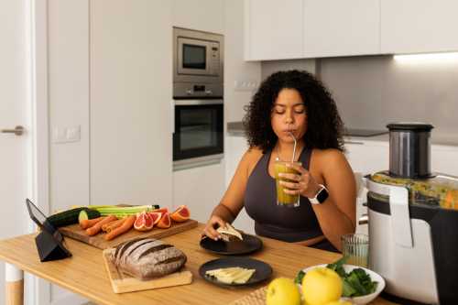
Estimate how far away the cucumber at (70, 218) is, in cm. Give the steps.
Endpoints: (49, 223), (97, 211)
True size ≈ 17.1 cm
Size in the image = sqrt((97 - 49)^2 + (223 - 211)^2) = 49 px
Focal length ≈ 540 px
Depth = focal length * true size / size in the image = 540 * 17.1 / 49 = 188.4 cm
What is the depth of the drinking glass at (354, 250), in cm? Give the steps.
Endpoints: (355, 233), (355, 265)
True size ≈ 8.7 cm
Size in the image = 265 - 233 = 32 px
Depth = focal length * true size / size in the image = 540 * 8.7 / 32 = 146.8 cm
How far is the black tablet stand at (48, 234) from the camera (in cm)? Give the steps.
Endpoints: (27, 198), (57, 260)
True size ≈ 20.7 cm
Size in the image = sqrt((57 - 27)^2 + (260 - 198)^2) = 69 px
Depth = focal length * true size / size in the image = 540 * 20.7 / 69 = 162.0 cm
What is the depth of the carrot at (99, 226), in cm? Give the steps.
Endpoints: (87, 234), (115, 216)
True size ≈ 11.1 cm
Size in the image = sqrt((115 - 87)^2 + (234 - 216)^2) = 33 px
Depth = focal length * true size / size in the image = 540 * 11.1 / 33 = 181.6 cm
